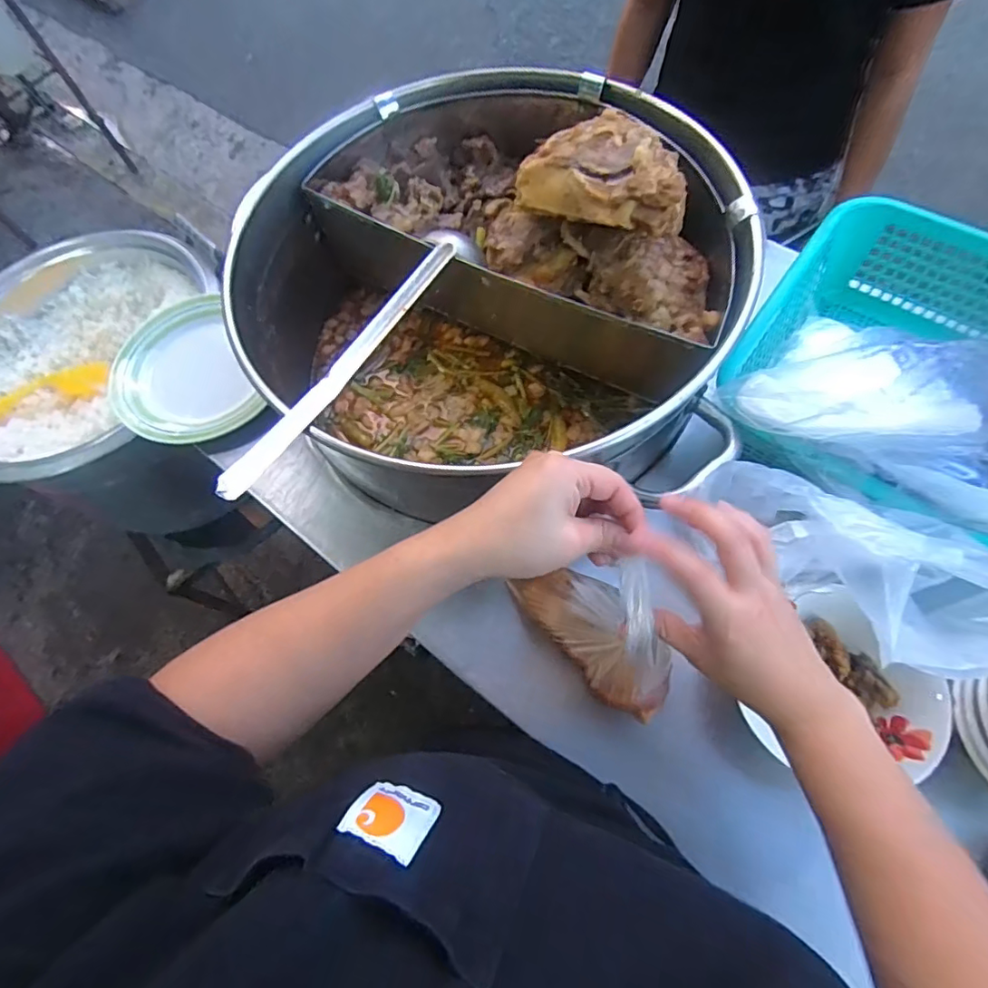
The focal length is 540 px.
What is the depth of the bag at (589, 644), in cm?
39.1
